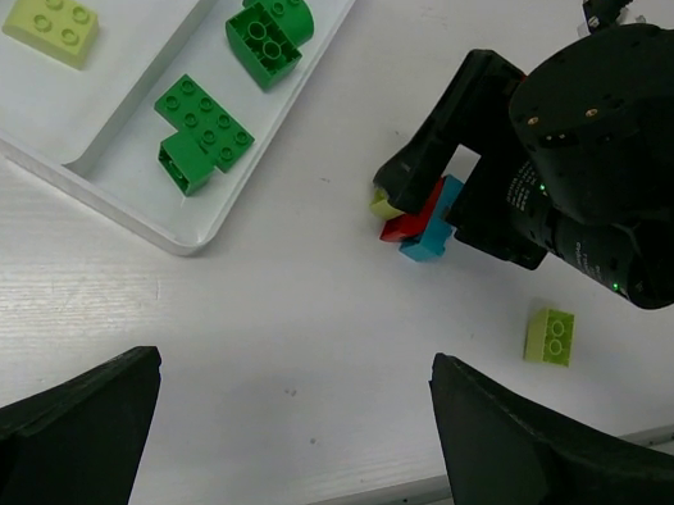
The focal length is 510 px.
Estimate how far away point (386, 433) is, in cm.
39.0
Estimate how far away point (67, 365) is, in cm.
31.5
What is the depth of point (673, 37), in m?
0.166
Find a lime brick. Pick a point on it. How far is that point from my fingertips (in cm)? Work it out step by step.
Where the fingertips would meet: pixel (292, 362), depth ≈ 14.9 cm
Lime brick: pixel (550, 336), depth ≈ 42.7 cm
Forward = object depth − fingertip depth = 42.7 − 14.9 = 27.8 cm
Right of the fingertips ≈ 20.9 cm
Down from the fingertips ≈ 0.9 cm
Distance = √(forward² + right² + down²) = √(27.8² + 20.9² + 0.9²) = 34.8 cm
